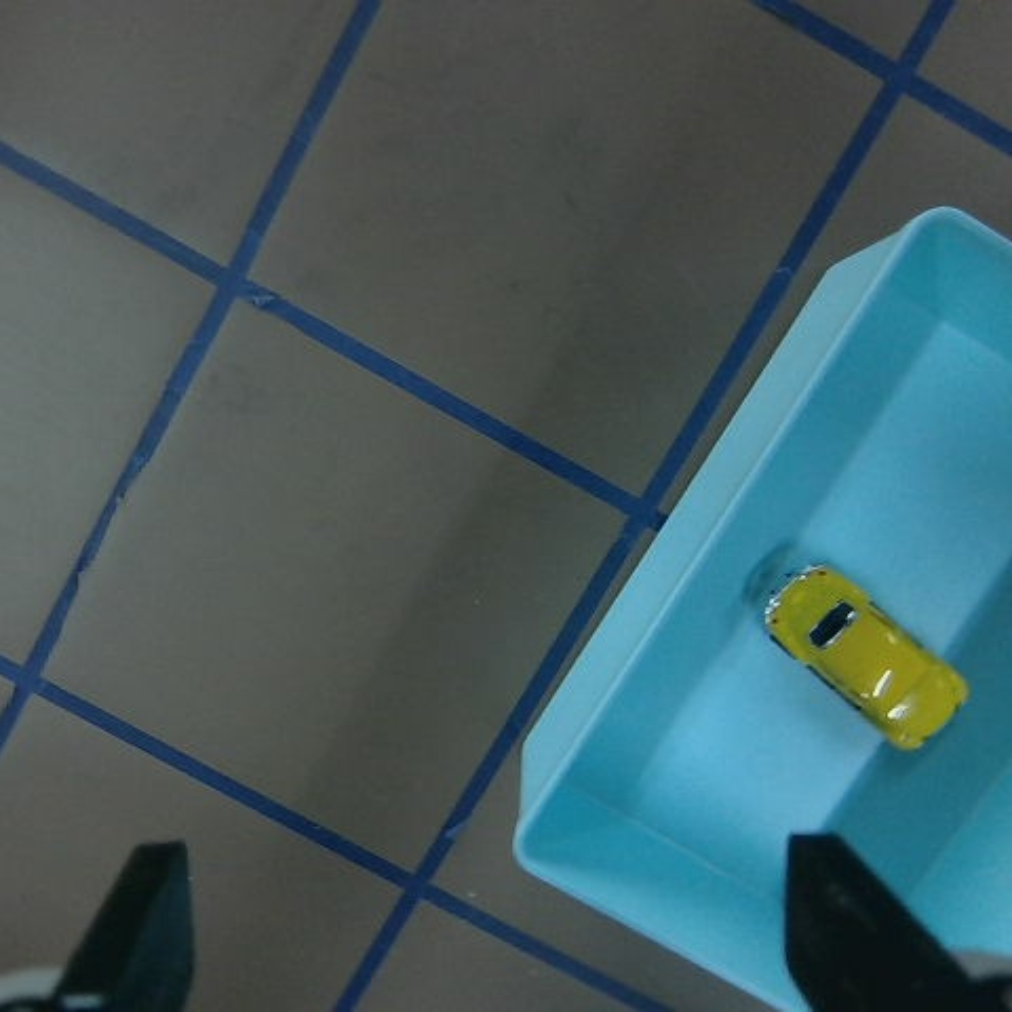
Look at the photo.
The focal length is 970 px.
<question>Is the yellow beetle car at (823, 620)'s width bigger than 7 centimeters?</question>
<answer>no</answer>
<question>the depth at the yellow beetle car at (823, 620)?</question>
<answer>I'd estimate 46.5 centimeters.</answer>
